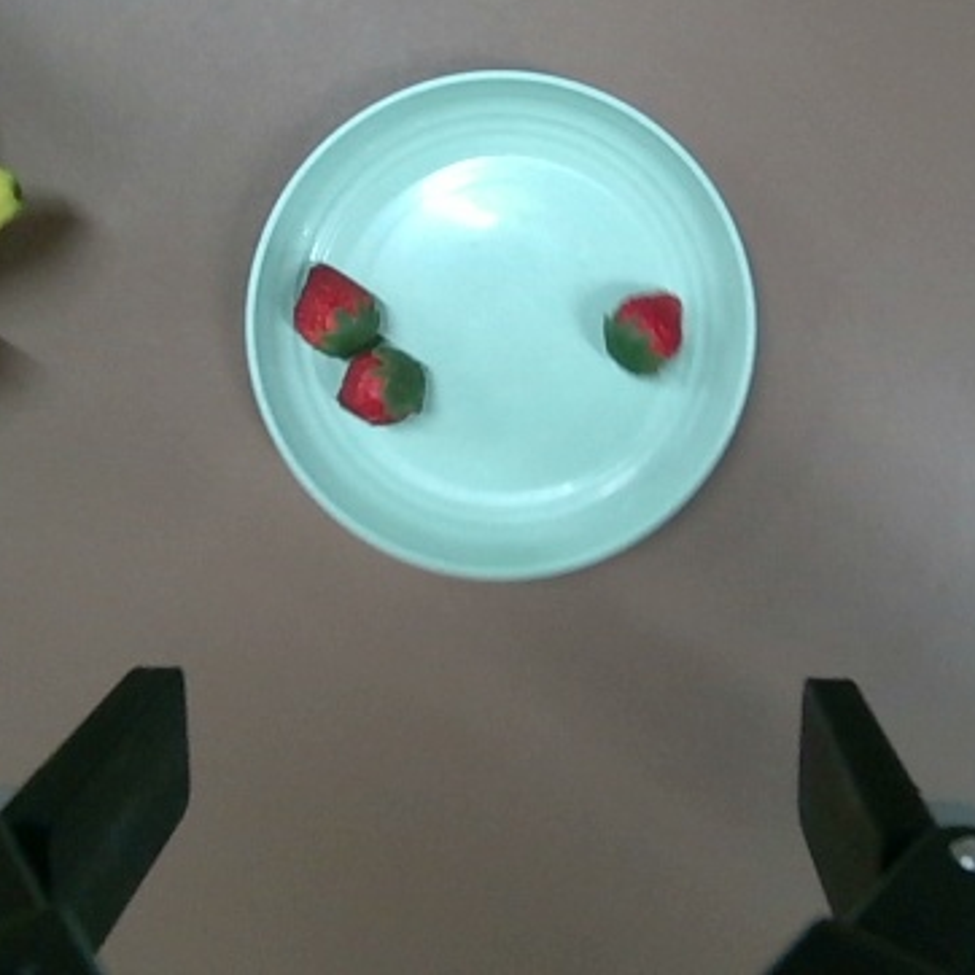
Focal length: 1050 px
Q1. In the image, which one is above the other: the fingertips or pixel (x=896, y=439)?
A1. Pixel (x=896, y=439) appears above the fingertips in the image.

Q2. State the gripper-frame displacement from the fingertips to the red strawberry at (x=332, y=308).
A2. Shift 0.078 m to the left, 0.053 m up and 0.244 m forward.

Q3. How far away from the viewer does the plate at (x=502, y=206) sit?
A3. Around 0.422 m.

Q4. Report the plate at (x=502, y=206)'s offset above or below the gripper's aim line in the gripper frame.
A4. 0.093 m up in the tool frame.

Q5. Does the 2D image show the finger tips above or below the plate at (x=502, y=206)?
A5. The finger tips appear below the plate at (x=502, y=206) in the 2D image.

